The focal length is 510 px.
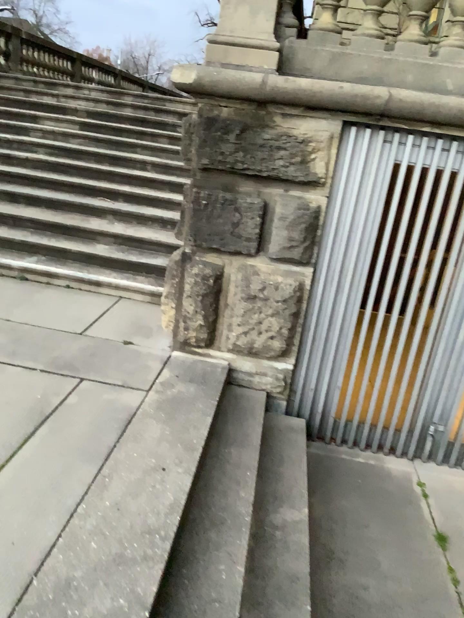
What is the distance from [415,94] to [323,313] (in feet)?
4.64

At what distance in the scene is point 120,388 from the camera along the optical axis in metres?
2.93

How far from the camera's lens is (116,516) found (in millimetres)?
1979

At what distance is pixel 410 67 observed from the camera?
297cm

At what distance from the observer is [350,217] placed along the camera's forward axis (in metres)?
3.20

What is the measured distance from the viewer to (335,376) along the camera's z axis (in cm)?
357

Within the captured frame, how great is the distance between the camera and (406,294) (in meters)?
3.27

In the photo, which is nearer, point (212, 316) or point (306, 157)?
point (306, 157)

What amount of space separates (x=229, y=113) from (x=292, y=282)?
3.53 ft

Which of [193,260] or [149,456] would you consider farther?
[193,260]

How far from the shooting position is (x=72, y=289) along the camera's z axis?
432cm

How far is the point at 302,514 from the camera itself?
2617mm

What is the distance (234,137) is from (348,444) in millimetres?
2230

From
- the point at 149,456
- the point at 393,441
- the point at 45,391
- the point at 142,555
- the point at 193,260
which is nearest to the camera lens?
the point at 142,555

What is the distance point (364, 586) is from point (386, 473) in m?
1.05

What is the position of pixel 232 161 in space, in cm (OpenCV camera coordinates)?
(1, -84, 305)

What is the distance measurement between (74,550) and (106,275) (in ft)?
9.94

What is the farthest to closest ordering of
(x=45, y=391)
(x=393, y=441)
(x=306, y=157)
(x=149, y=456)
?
1. (x=393, y=441)
2. (x=306, y=157)
3. (x=45, y=391)
4. (x=149, y=456)

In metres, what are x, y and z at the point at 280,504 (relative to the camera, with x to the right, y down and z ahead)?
(0.25, 1.05, 2.65)

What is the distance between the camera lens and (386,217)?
124 inches

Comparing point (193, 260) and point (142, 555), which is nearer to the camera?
point (142, 555)

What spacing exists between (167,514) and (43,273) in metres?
3.10

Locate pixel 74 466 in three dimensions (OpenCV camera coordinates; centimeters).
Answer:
(-68, 72, 224)
